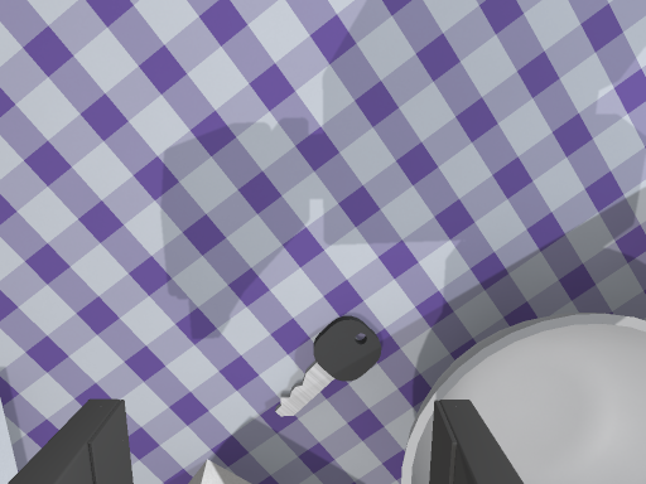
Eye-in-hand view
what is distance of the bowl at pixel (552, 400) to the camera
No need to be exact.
6 in
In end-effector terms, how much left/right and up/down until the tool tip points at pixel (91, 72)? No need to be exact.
left by 2 in, up by 3 in
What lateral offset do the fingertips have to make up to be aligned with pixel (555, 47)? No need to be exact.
right by 3 in
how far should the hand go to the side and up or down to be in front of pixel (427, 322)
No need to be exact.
right by 2 in, up by 0 in
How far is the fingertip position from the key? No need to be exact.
2 in
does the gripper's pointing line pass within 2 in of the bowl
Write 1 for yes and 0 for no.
0
